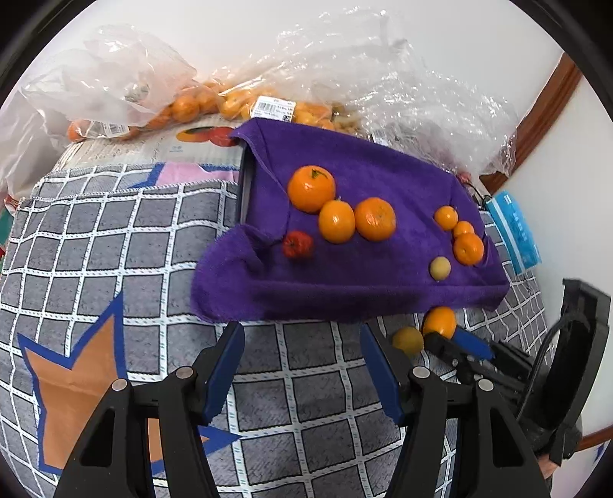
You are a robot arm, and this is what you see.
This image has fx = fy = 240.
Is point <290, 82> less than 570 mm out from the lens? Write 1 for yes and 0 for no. 1
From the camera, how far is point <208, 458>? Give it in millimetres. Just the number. 98
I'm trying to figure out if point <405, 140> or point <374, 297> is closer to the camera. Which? point <374, 297>
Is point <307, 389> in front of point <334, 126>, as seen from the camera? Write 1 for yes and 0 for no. 1
